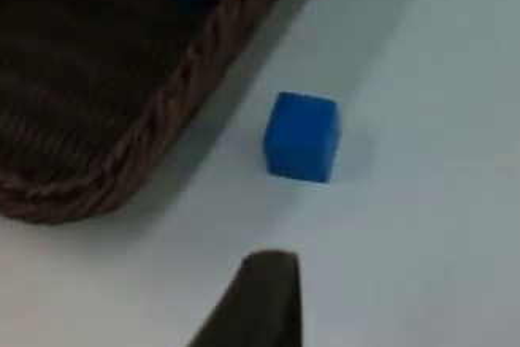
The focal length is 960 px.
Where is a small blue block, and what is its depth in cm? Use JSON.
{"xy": [302, 133], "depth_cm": 44.0}
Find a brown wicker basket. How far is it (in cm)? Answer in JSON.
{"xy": [22, 67], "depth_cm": 49.8}
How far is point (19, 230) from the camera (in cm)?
44.8
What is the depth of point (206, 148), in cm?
47.3
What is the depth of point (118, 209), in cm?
45.3
